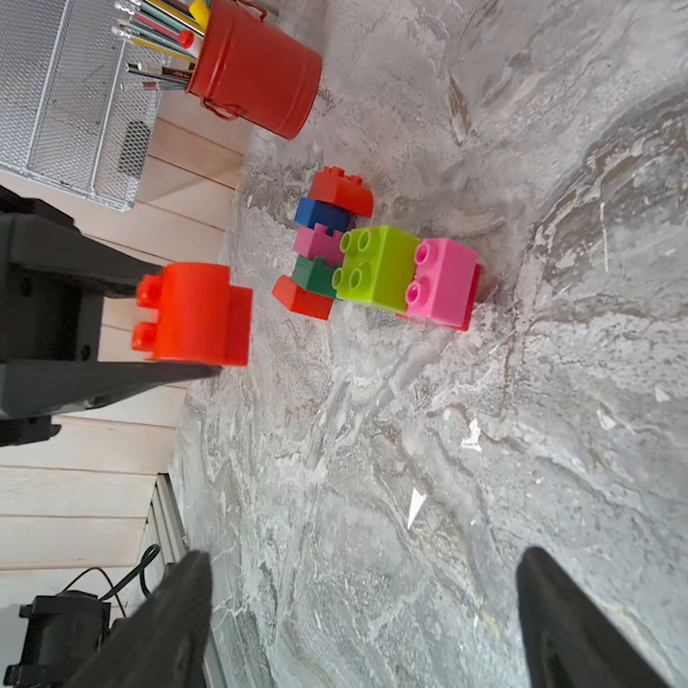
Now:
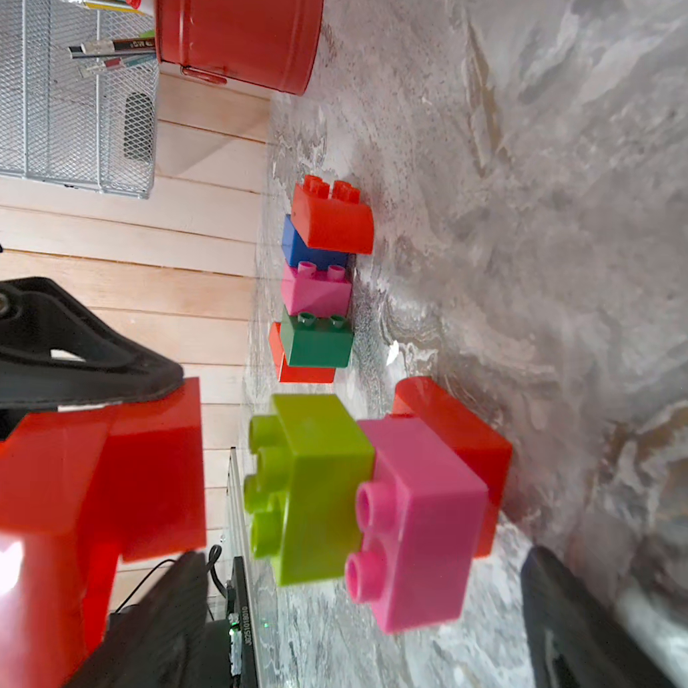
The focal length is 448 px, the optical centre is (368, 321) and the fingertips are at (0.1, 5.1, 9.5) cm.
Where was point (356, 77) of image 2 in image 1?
[356, 116]
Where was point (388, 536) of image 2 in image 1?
[433, 270]
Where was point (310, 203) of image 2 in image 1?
[334, 179]
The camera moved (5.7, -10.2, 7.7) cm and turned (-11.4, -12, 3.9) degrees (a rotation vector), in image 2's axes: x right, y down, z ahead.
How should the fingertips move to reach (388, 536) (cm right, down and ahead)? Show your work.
Same point in image 1: (433, 270)
Lens distortion: small
With the camera's turn undone = (433, 270) rotated by (11.4, 12, -3.9) degrees = (532, 162)
Disparity in y = 162 - 536 = -374 px
Pixels from centre = 162 - 321 = -159 px
Depth = (focal length * move down - pixels from centre * move ahead) / disparity = (448 * (-10.2) - (-159) * 7.7) / (-374) = (-4569.6 - (-1224.3)) / (-374) = -3345.3 / (-374) = 8.9 cm
Right of the camera: about 0.4 cm
Down from the camera: about 4.0 cm
Offset = (right, down, depth) - fingertips = (0.4, 4.0, 8.9) - (0.1, 5.1, 9.5) = (0.3, -1.1, -0.6) cm
If I closed now, would that point be between the fingertips? maybe
